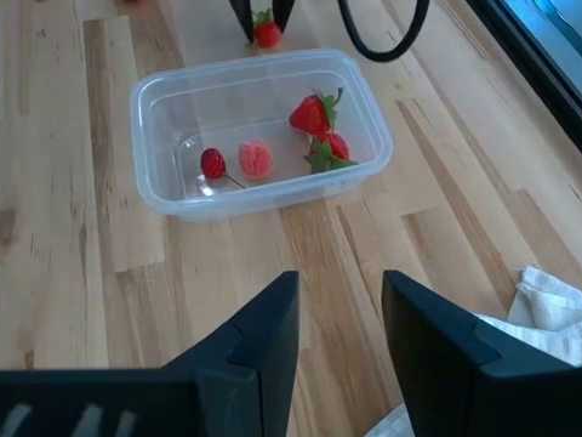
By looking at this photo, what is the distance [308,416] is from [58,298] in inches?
7.17

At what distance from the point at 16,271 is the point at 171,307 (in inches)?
4.38

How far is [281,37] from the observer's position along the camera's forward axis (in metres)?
0.398

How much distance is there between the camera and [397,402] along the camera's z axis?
0.244 m

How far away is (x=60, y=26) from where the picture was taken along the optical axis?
1.281 ft

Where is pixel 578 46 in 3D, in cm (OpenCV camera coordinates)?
(110.2, -65.7, 145.6)

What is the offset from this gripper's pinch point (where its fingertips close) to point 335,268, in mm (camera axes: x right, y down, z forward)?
(18, 17, 176)

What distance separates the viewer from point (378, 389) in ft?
0.813

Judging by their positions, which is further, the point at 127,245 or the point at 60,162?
the point at 60,162

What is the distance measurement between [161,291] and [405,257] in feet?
0.579

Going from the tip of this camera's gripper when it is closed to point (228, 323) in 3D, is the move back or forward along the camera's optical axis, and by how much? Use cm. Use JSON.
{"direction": "back", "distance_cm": 3.4}

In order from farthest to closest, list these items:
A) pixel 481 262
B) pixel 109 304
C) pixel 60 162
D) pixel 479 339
pixel 60 162, pixel 481 262, pixel 109 304, pixel 479 339

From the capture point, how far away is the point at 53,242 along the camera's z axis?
0.286 metres

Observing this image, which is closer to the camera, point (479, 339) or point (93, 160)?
point (479, 339)

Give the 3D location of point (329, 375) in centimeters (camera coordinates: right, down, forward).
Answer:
(2.5, 10.1, 25.1)

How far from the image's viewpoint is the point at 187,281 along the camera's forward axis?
276 millimetres

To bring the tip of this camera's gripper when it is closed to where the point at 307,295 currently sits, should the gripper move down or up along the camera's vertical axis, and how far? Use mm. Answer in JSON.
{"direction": "down", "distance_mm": 34}

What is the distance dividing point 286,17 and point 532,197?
0.909 ft

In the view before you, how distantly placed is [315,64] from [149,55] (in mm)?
165

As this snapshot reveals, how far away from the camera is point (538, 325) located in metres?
0.258

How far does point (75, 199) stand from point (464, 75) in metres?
0.369

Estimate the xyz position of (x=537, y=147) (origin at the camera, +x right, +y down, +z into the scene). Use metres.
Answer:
(0.224, -0.064, 0.347)

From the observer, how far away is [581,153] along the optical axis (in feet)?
1.135

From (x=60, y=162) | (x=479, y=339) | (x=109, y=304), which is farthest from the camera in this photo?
(x=60, y=162)

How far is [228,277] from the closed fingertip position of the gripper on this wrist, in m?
0.181

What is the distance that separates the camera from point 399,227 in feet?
0.994

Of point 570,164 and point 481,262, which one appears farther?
point 570,164
